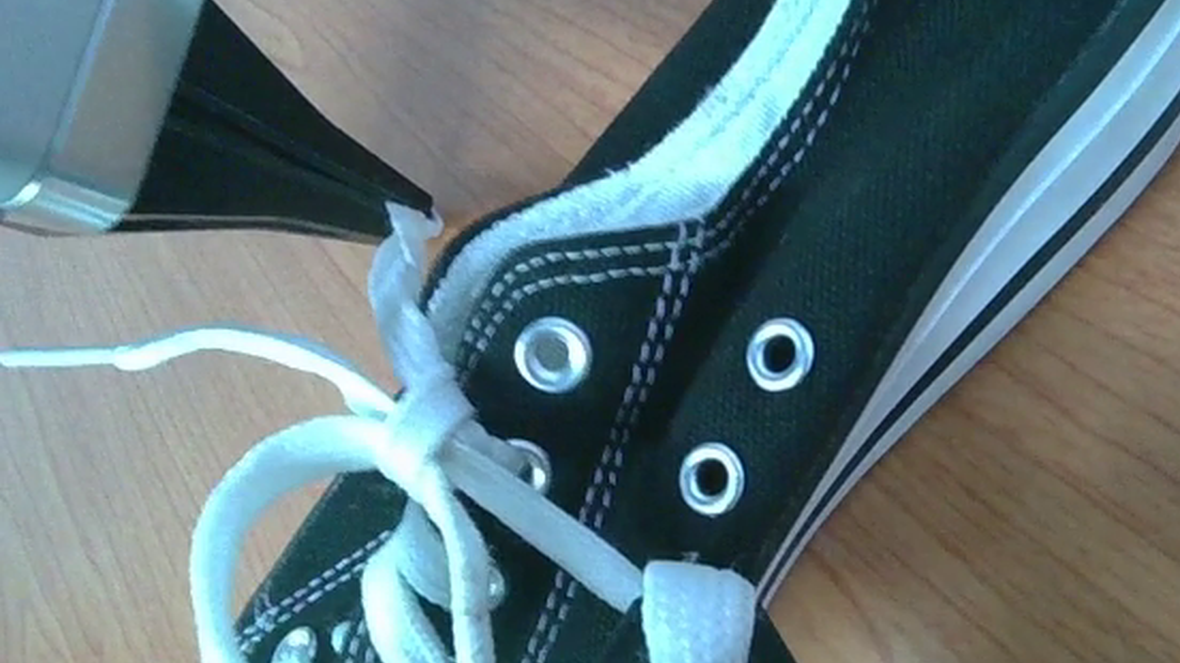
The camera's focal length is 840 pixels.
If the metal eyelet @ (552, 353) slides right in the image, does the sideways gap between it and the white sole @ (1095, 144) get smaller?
yes

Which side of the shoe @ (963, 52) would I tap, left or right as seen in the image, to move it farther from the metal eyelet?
left

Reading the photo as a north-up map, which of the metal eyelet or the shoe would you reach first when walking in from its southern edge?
the metal eyelet

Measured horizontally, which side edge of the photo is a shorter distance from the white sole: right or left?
right

